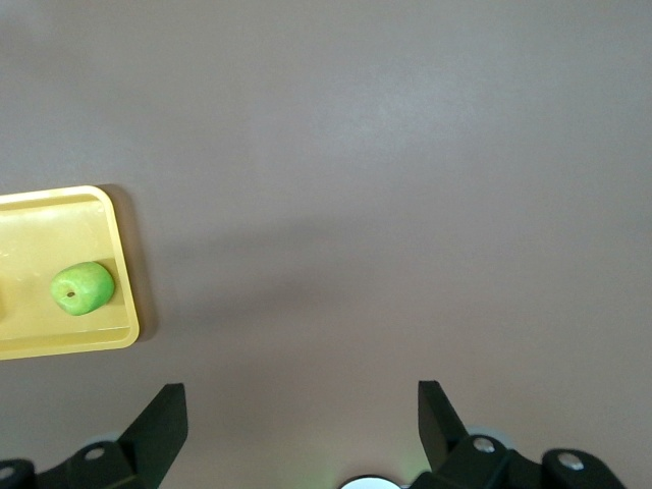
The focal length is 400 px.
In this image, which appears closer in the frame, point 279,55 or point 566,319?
point 279,55

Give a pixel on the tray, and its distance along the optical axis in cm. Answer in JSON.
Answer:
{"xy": [40, 209], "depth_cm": 61.8}

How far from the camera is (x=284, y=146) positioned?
23.23 inches

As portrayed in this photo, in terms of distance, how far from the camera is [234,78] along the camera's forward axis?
0.573 metres

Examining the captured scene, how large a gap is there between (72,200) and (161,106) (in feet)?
0.661

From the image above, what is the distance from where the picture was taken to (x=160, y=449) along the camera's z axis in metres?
0.126

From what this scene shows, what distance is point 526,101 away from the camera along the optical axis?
566 millimetres

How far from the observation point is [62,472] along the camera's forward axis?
0.100 metres

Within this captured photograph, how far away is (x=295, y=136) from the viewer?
0.587 metres

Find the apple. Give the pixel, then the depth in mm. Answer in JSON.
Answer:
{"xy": [84, 287], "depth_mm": 569}

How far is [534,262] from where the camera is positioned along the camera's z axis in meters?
0.613

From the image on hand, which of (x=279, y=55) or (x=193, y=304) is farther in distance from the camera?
(x=193, y=304)

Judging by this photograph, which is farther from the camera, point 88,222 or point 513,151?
point 88,222

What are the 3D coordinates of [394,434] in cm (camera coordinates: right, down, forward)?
(11.6, 32.8, 68.2)

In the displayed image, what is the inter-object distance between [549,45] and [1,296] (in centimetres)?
93.5

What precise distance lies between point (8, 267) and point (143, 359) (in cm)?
26.2

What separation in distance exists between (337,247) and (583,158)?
0.388 meters

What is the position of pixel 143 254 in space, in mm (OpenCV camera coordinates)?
(-298, 13, 631)

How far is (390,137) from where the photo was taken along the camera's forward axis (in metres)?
0.582
